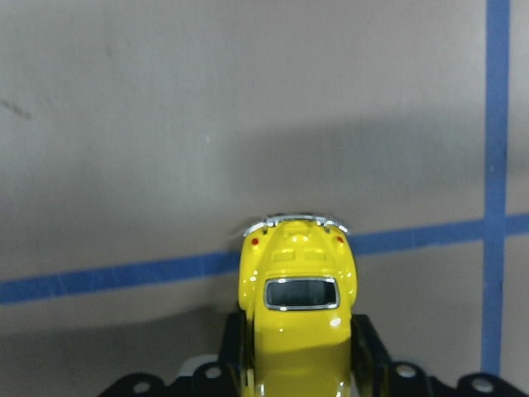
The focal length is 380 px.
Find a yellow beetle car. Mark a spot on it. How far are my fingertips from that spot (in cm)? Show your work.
Where the fingertips would meet: at (296, 337), depth ≈ 16.0 cm
Yellow beetle car: at (298, 272), depth ≈ 13.3 cm
Forward = object depth − fingertip depth = 13.3 − 16.0 = -2.7 cm
Right of the fingertips ≈ -0.1 cm
Down from the fingertips ≈ -3.2 cm
Straight-line distance = √(forward² + right² + down²) = √((-2.7)² + (-0.1)² + (-3.2)²) = 4.2 cm
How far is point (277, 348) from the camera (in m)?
0.126
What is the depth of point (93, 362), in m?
0.167
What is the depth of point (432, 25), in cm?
14.9
